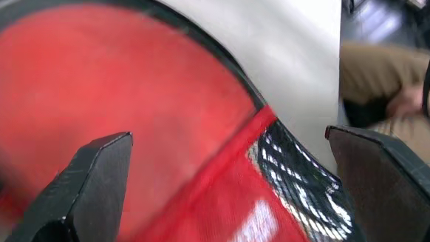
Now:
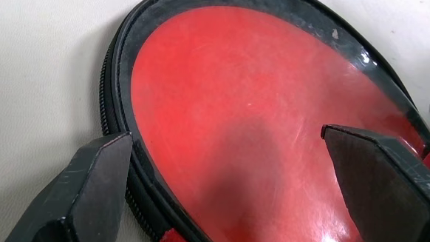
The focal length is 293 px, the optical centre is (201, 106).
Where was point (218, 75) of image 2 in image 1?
[72, 64]
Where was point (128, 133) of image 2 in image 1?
on the gripper
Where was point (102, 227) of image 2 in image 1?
on the gripper
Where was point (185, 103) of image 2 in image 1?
[33, 91]
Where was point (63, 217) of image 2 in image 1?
on the gripper
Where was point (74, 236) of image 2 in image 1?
on the gripper
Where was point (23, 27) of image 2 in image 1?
out of view
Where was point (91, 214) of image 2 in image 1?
on the gripper
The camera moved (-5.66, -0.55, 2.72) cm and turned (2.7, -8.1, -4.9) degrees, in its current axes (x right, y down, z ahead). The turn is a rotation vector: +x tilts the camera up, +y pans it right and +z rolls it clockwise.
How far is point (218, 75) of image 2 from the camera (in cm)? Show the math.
Same point in image 1: (72, 64)
Lens distortion: small
Corrected for the turn = (72, 64) rotated by (-2.7, 8.1, 4.9) degrees = (123, 71)
Shift in x = 123 - 218 = -95 px
Pixels from centre = 123 - 201 = -78 px
Depth = (focal length × move right - pixels from centre × move ahead) / shift = (293 × (-5.66) - (-78) × 2.72) / (-95) = (-1658.38 - (-212.16)) / (-95) = -1446.22 / (-95) = 15.2 cm
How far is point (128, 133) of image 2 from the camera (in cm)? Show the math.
Same point in image 1: it moves with the camera, so can't triangulate
Estimated depth ≈ 9.7 cm
